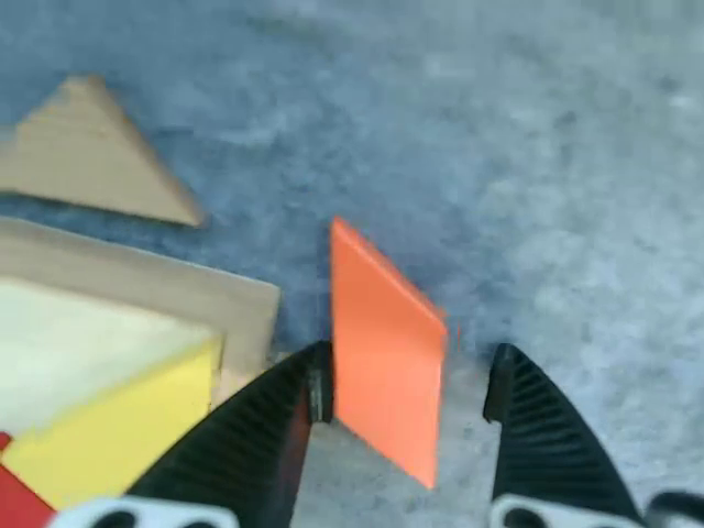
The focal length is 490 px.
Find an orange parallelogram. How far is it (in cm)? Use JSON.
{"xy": [386, 358], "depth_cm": 10.9}
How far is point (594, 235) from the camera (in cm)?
10.7
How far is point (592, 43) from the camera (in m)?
0.09
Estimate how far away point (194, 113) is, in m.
0.10
